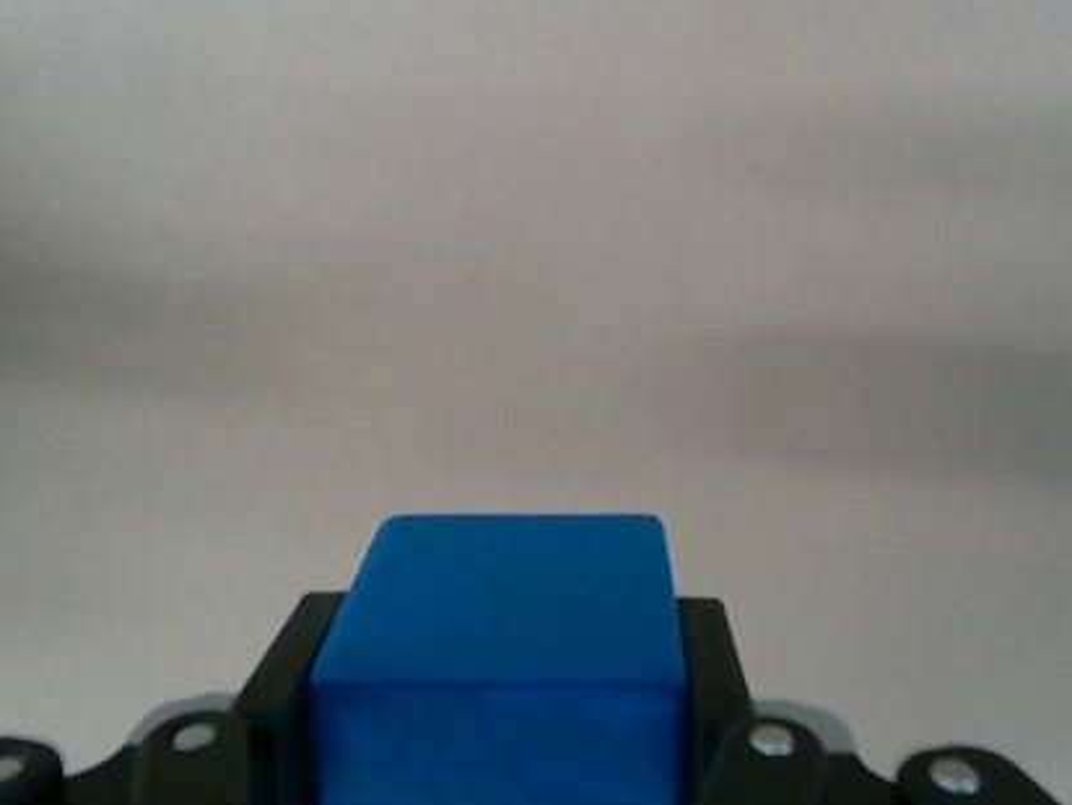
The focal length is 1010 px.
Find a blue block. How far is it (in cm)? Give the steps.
Position in the image: (502, 679)
Endpoints: (315, 711), (683, 711)
Span in pixels = 683 - 315 = 368 px
Real span ~ 4.7 cm
Depth = focal length * real span / span in pixels = 1010 * 4.7 / 368 = 12.9 cm
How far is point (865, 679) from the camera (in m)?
0.458
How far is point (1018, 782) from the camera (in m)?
0.107
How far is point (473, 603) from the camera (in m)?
0.142
